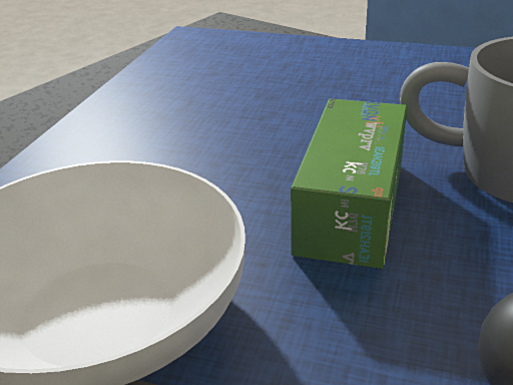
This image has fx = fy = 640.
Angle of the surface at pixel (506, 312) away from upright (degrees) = 43
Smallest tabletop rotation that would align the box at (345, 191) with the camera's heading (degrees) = 17
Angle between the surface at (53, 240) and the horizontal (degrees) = 31
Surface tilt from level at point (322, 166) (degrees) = 0
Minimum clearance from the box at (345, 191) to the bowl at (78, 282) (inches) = 1.0
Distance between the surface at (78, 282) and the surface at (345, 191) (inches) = 4.8
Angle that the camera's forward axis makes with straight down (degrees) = 57
